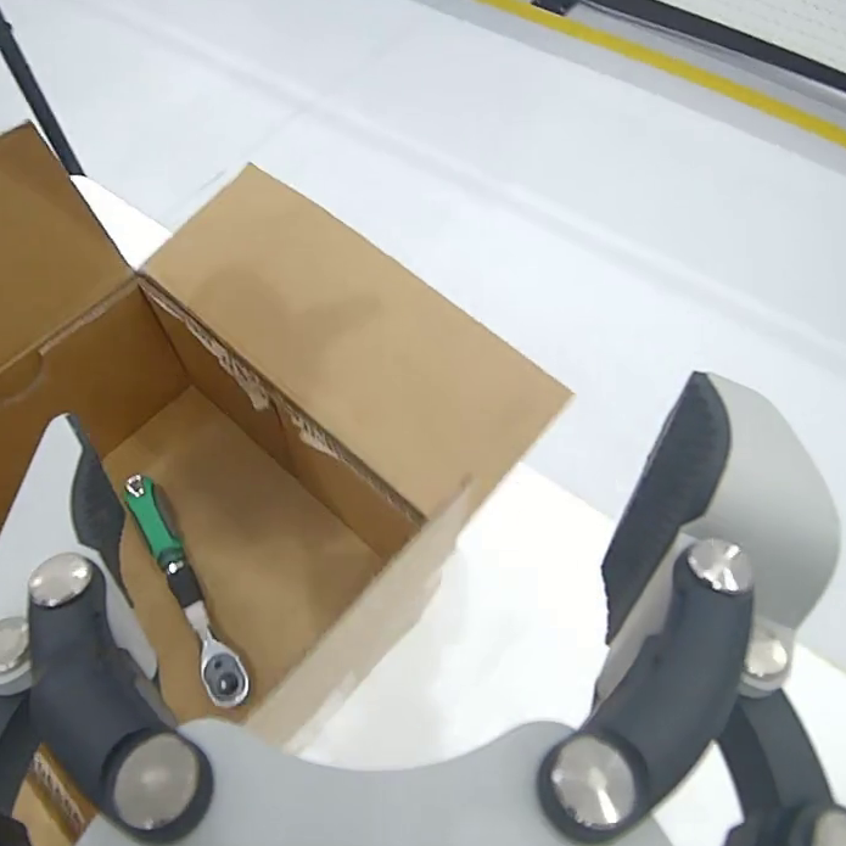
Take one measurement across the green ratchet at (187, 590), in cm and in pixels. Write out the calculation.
Real span ~ 19.0 cm
Opposite edges: (139, 475), (236, 705)
Apparent span = sqrt((236 - 139)**2 + (705 - 475)**2) = 250 px
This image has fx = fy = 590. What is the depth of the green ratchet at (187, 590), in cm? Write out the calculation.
Depth = focal length * real span / apparent span = 590 * 19.0 / 250 = 44.8 cm
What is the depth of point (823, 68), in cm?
180.9
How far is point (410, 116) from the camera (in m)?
1.751
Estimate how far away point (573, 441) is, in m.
1.232
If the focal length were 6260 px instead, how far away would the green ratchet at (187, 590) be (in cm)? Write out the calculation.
Depth = focal length * real span / apparent span = 6260 * 19.0 / 250 = 475.8 cm
